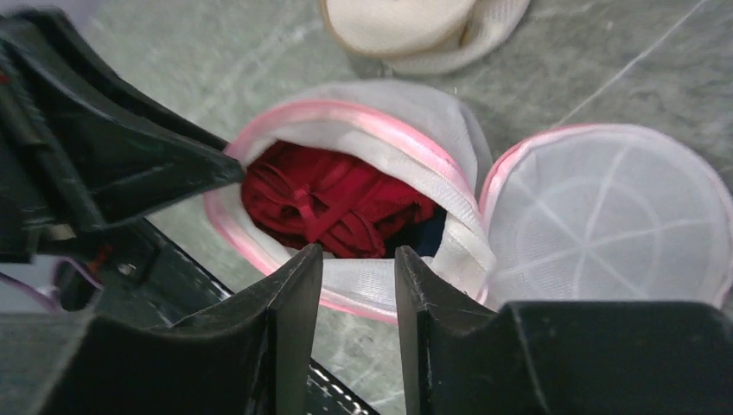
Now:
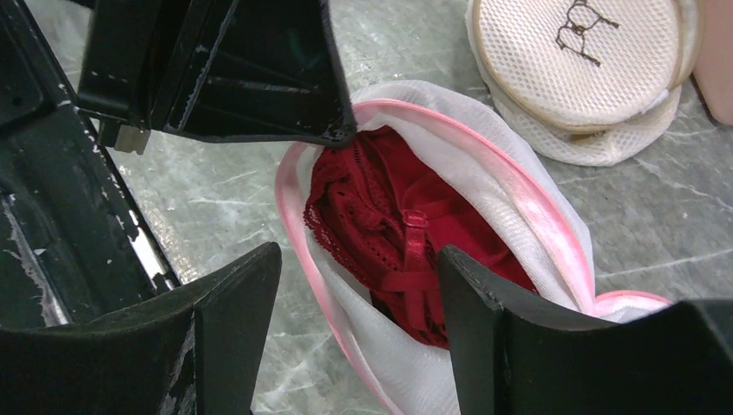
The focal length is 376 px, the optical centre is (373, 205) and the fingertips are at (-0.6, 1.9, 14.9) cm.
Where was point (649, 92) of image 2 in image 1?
out of view
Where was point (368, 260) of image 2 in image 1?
[291, 235]
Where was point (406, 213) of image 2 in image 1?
[295, 192]
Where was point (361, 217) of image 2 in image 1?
[272, 213]
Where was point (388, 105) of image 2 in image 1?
[259, 128]
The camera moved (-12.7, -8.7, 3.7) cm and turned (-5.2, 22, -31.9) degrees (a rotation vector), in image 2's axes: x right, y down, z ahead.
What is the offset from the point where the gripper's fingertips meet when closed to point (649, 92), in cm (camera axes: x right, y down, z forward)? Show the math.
In image 1: out of view, so can't triangulate
Estimated depth ≈ 26.3 cm
Right of the camera ≈ 19.6 cm
Down from the camera ≈ -8.1 cm
Offset = (right, down, depth) − fingertips = (19.6, -8.1, 26.3) − (-0.6, 1.9, 14.9) = (20.2, -10.0, 11.4) cm
Would closing now pinch that exact spot? no
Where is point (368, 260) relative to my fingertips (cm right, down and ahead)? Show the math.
In image 1: (291, 235)
Lens distortion: small
With the camera's turn undone = (291, 235) rotated by (5.2, -22, 31.9) degrees = (130, 103)
Parallax in x = 130 − 368 = -238 px
Pixels from centre = 130 − 373 = -243 px
Depth = (focal length × move right − pixels from centre × move ahead) / parallax = (376 × (-12.7) − (-243) × 3.7) / (-238) = (-4775.2 − (-899.1)) / (-238) = -3876.1 / (-238) = 16.3 cm
Right of the camera = (x − centre x) × depth / focal length = (368 − 373) × 16.3 / 376 = -0.2 cm
Down from the camera = (y − centre y) × depth / focal length = (260 − 205) × 16.3 / 376 = 2.4 cm
Offset = (right, down, depth) − fingertips = (-0.2, 2.4, 16.3) − (-0.6, 1.9, 14.9) = (0.4, 0.5, 1.4) cm
Would closing now pinch that exact spot? maybe
